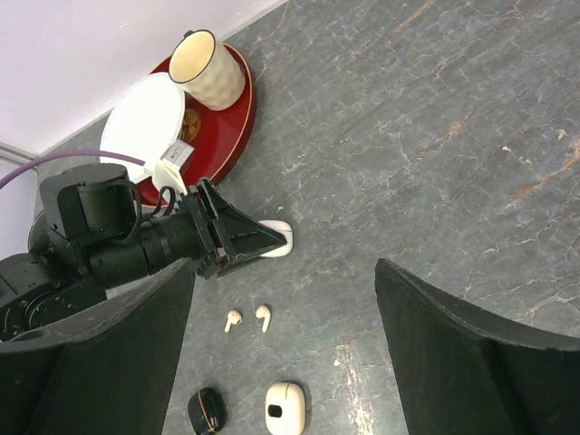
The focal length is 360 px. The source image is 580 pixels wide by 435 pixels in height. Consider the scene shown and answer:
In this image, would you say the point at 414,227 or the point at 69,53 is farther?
the point at 69,53

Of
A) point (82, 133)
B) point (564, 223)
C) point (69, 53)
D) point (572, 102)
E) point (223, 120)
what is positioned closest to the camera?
point (564, 223)

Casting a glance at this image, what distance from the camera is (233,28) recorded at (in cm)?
63.1

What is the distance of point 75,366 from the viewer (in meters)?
0.067

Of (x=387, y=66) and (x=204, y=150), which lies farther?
(x=204, y=150)

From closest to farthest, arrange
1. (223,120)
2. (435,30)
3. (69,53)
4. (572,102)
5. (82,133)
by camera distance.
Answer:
1. (572,102)
2. (435,30)
3. (223,120)
4. (69,53)
5. (82,133)

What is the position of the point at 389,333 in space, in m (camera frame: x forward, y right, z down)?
(0.129, 0.037, 0.042)

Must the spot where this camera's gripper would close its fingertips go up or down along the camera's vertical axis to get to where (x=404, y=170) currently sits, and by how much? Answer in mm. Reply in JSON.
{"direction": "up", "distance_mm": 75}

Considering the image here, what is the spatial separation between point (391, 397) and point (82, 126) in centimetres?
80.7

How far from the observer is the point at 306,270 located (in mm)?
432

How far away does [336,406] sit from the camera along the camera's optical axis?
37.3 centimetres

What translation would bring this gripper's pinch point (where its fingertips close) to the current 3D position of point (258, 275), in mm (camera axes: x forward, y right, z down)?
(313, -37, 54)

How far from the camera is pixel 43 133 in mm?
812

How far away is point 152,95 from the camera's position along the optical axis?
62.6 cm

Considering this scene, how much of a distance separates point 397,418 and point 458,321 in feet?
1.046

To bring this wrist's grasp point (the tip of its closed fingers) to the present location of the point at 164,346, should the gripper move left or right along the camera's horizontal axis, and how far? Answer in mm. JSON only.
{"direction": "left", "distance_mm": 38}

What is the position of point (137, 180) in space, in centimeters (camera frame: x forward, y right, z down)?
(56.4, -24.1, -6.0)

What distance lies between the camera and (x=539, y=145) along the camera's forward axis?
349mm

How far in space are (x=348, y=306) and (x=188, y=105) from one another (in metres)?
0.427

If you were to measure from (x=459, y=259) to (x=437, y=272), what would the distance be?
0.025 meters

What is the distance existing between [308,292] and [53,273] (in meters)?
0.260

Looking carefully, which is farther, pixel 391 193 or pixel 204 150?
pixel 204 150

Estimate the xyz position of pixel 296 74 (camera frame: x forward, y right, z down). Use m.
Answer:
(0.523, 0.013, -0.212)

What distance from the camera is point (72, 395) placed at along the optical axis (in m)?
0.065

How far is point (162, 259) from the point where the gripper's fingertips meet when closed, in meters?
0.231

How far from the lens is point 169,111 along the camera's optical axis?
1.989 ft

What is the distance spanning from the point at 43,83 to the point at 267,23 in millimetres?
462
